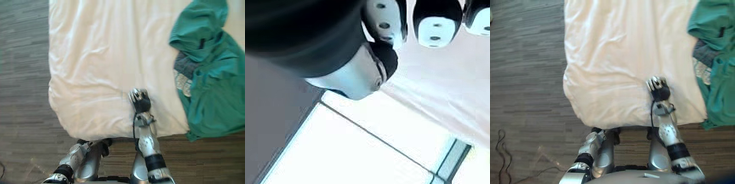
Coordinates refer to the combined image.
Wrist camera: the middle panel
(1) Could you work out the distance between the surface at [442, 14] and the surface at [458, 9]?
Solution: Estimated: 0.3 inches.
(2) What distance separates the surface at [327, 77] from the camera?
Solution: Approximately 3.5 inches.
(3) What's the camera's distance to the surface at [458, 9]?
Solution: The camera is 3.7 inches from the surface at [458, 9].
(4) In this picture, how far from the camera is the surface at [255, 4]?
Solution: Around 2.1 inches.
(5) How much distance separates the camera from the surface at [333, 104]?
Solution: Estimated at 85.1 inches.
(6) How far off is the surface at [459, 19] from whoever took this picture?
Solution: The surface at [459, 19] sits about 3.8 inches away.
(7) Give the depth of the surface at [487, 46] relative to the camera.
Solution: Depth: 8.5 inches.
